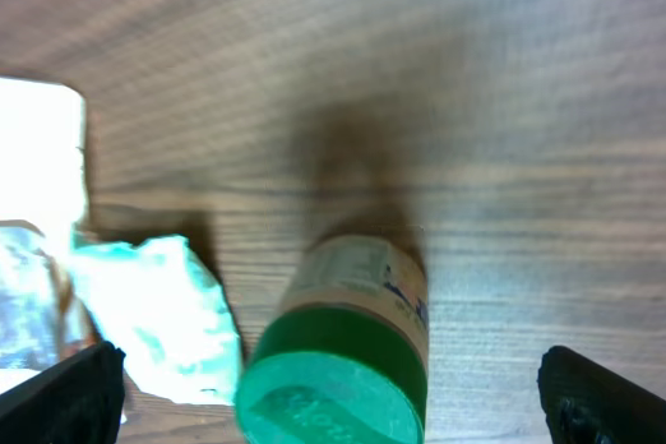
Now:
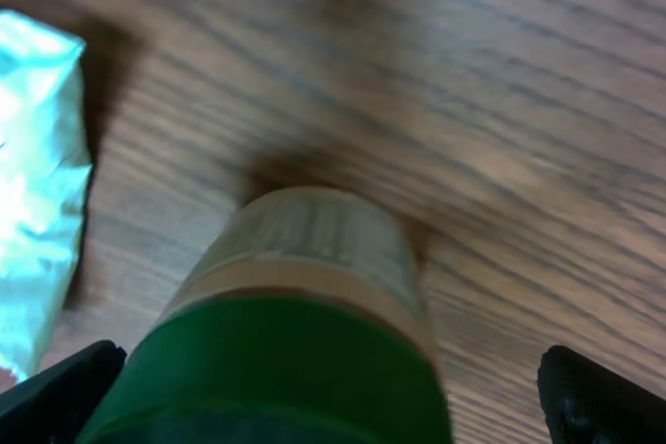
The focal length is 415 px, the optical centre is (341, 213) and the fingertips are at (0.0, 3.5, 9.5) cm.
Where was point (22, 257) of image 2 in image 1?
[212, 345]
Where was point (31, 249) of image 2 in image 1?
[214, 339]
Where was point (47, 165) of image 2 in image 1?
[199, 292]
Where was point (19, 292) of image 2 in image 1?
[218, 363]
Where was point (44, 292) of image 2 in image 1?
[229, 359]
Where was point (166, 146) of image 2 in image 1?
[247, 255]
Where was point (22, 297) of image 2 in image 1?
[220, 366]
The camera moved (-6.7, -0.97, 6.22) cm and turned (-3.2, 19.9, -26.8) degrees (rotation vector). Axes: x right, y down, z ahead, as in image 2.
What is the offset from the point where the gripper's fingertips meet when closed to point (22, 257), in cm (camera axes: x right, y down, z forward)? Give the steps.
Match in image 1: (212, 345)
Lens distortion: small
Without the rotation = (212, 345) rotated by (3.2, -19.9, 26.8) degrees = (-20, 222)
Disparity in x = -20 - 22 = -42 px
Pixels from centre = -20 - 341 = -361 px
Depth = (focal length * move right - pixels from centre * move ahead) / disparity = (415 * (-6.7) - (-361) * 6.22) / (-42) = (-2780.5 - (-2245.42)) / (-42) = -535.08 / (-42) = 12.7 cm
Right of the camera = (x - centre x) * depth / focal length = (22 - 341) * 12.7 / 415 = -9.8 cm
Down from the camera = (y - centre y) * depth / focal length = (257 - 213) * 12.7 / 415 = 1.3 cm
Offset = (right, down, depth) - fingertips = (-9.8, 1.3, 12.7) - (0.0, 3.5, 9.5) = (-9.8, -2.2, 3.2) cm
Between the fingers? no
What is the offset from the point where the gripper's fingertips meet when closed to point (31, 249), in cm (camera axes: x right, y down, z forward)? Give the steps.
Match in image 1: (214, 339)
Lens distortion: small
Without the rotation = (214, 339) rotated by (3.2, -19.9, 26.8) degrees = (-14, 217)
Disparity in x = -14 - 31 = -45 px
Pixels from centre = -14 - 341 = -355 px
Depth = (focal length * move right - pixels from centre * move ahead) / disparity = (415 * (-6.7) - (-355) * 6.22) / (-45) = (-2780.5 - (-2208.1)) / (-45) = -572.4 / (-45) = 12.7 cm
Right of the camera = (x - centre x) * depth / focal length = (31 - 341) * 12.7 / 415 = -9.5 cm
Down from the camera = (y - centre y) * depth / focal length = (249 - 213) * 12.7 / 415 = 1.1 cm
Offset = (right, down, depth) - fingertips = (-9.5, 1.1, 12.7) - (0.0, 3.5, 9.5) = (-9.5, -2.4, 3.2) cm
Between the fingers? no
